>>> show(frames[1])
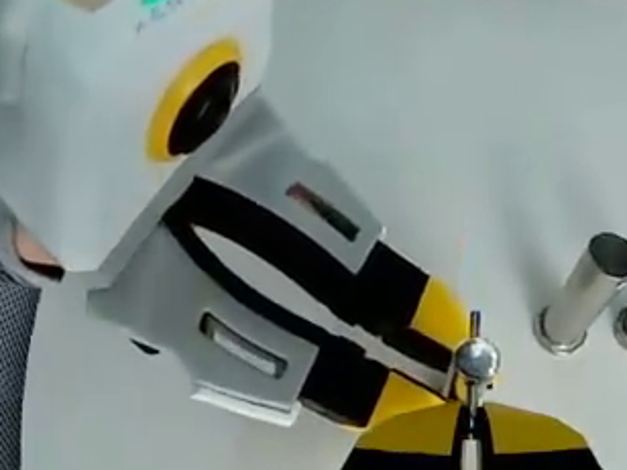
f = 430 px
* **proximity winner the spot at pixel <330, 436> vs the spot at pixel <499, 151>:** spot at pixel <330, 436>
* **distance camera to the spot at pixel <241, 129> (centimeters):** 13
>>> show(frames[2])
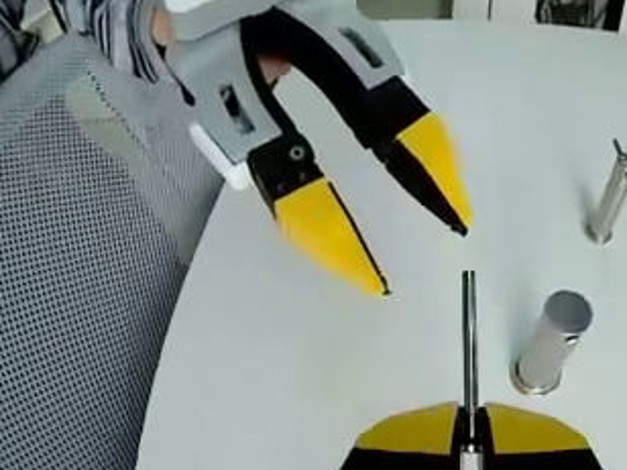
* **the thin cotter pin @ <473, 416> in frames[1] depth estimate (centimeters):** 11
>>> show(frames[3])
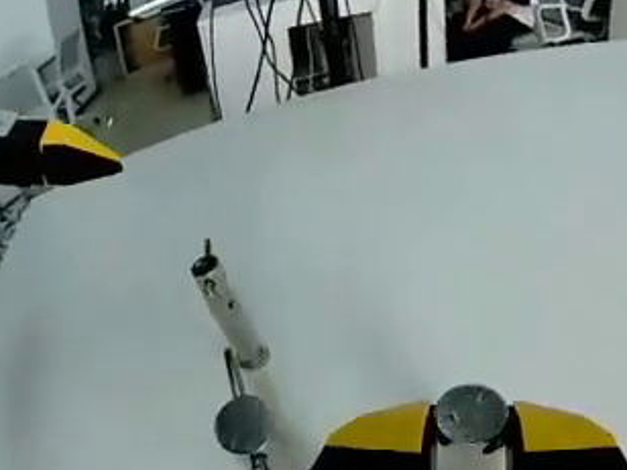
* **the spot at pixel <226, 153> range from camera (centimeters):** 43
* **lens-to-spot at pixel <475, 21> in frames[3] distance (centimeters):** 196
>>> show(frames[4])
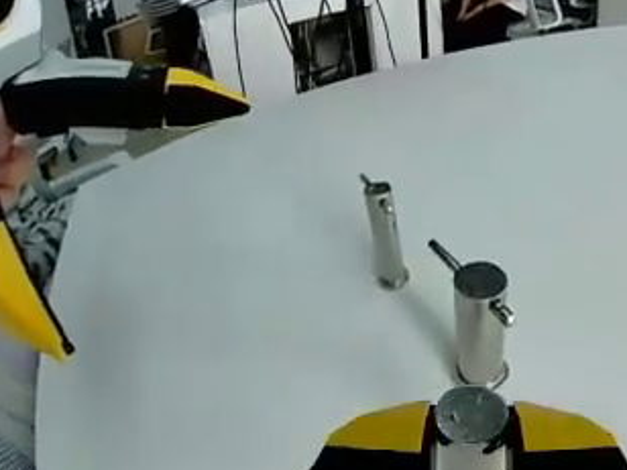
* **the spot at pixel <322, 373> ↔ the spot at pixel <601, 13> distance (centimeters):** 358
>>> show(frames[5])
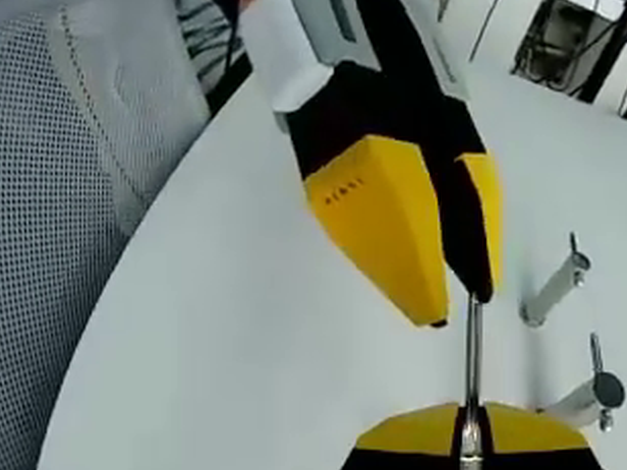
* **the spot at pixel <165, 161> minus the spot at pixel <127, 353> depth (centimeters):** 10
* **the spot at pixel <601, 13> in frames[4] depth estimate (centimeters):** 246
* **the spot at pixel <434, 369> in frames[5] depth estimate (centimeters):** 23
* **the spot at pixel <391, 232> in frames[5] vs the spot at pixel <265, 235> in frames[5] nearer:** spot at pixel <391, 232> in frames[5]
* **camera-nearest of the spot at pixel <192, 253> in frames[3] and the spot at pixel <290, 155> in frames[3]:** spot at pixel <192, 253> in frames[3]
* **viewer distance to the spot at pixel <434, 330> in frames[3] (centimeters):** 21
